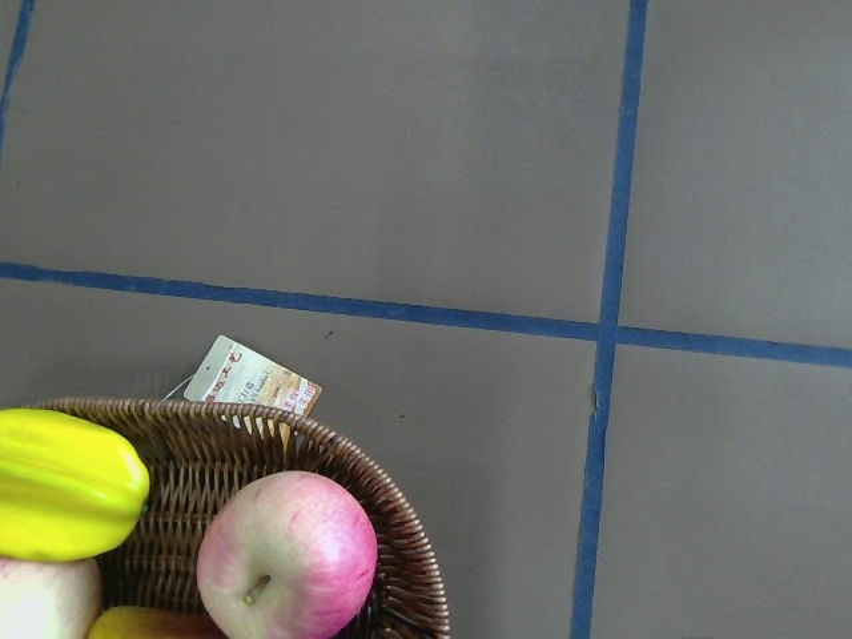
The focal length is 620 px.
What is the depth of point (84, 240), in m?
0.390
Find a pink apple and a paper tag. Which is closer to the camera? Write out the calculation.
Pink apple: pixel (288, 551), depth ≈ 26.7 cm
Paper tag: pixel (234, 373), depth ≈ 35.9 cm
Compare the depths: 26.7 < 35.9
Closer to the camera: pink apple
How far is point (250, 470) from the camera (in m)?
0.351
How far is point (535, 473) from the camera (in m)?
0.342
